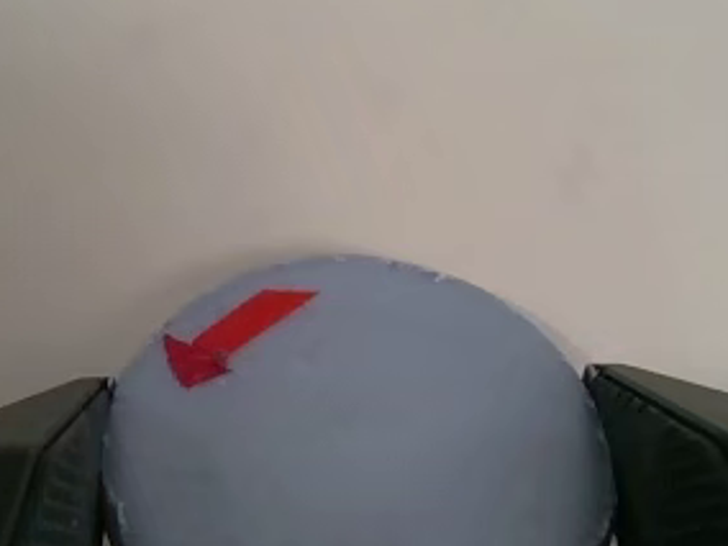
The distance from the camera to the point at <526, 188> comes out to 13.9 cm.
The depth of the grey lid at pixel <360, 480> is 8.6 cm.
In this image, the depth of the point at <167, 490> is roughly 8.5 cm.
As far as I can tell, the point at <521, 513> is 8.6 cm from the camera.
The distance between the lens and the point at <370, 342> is 9.7 cm.
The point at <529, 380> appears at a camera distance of 9.6 cm.
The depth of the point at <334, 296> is 10.2 cm.
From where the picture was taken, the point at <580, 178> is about 14.0 cm away.
